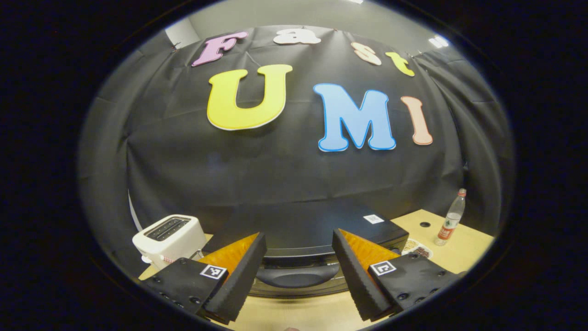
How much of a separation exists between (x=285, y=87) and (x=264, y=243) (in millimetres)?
563

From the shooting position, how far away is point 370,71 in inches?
20.61

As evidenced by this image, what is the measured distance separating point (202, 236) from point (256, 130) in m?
0.443

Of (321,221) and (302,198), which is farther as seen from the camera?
(302,198)

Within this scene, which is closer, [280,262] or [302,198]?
[280,262]

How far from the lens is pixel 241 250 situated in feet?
0.335

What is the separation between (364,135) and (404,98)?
426 millimetres

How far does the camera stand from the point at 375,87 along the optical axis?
1.733 ft

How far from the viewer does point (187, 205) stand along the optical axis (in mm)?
479

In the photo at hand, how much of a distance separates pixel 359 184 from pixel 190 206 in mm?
697

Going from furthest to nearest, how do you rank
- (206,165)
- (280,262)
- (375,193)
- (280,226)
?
(375,193) → (206,165) → (280,226) → (280,262)

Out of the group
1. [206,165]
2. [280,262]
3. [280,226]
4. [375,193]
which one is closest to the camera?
[280,262]

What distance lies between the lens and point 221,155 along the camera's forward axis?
0.480m

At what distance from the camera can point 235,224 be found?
0.951ft

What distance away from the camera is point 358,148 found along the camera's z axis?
52.7cm

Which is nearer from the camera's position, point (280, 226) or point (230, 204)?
point (280, 226)

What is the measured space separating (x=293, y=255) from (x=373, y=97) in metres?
0.721

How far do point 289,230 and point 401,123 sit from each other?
27.79 inches

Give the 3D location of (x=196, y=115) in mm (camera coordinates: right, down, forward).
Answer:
(-389, -240, 448)

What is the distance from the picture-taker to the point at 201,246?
0.306 meters

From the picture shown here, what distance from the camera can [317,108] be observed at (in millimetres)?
508

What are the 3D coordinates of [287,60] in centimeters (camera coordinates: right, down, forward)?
(-3.2, -54.4, 48.5)

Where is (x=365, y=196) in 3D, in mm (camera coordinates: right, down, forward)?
(288, 125, 537)
